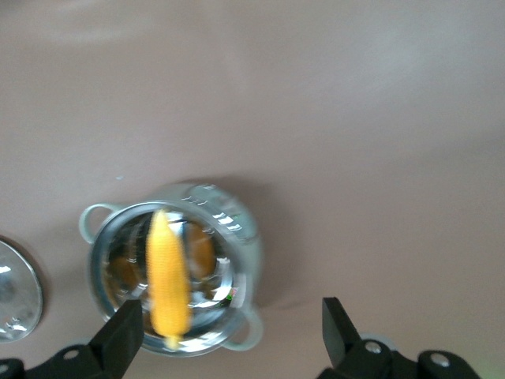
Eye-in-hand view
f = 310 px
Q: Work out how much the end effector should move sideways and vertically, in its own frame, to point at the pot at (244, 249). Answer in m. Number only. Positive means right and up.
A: [-0.001, -0.056]
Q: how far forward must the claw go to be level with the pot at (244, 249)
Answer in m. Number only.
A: 0.268
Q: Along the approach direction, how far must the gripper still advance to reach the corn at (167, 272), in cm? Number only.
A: 24.7
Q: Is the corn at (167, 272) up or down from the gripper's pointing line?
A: down
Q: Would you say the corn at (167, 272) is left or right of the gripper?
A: left
